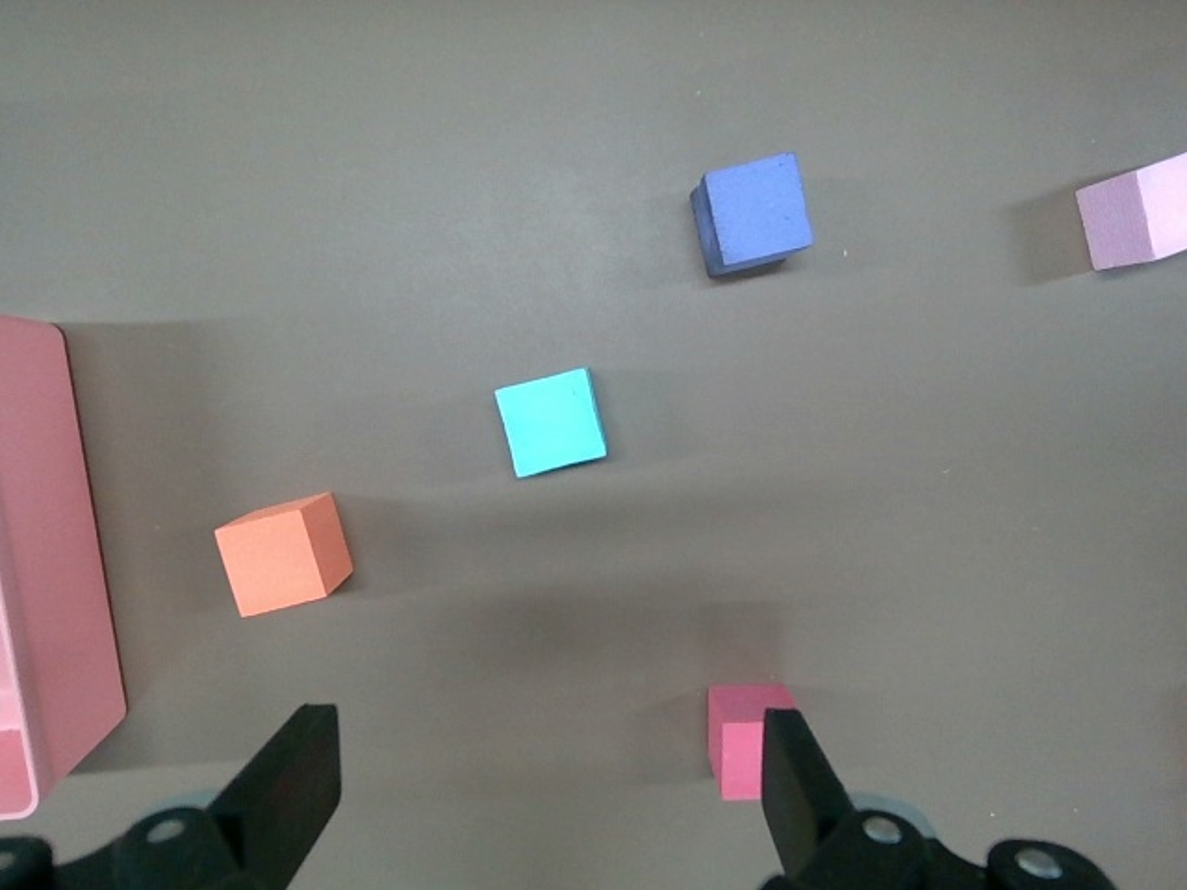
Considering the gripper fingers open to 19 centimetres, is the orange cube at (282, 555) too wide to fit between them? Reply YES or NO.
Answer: NO.
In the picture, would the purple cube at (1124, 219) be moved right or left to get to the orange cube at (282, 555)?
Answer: Left.
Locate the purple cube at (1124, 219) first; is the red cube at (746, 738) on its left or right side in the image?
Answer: Left.
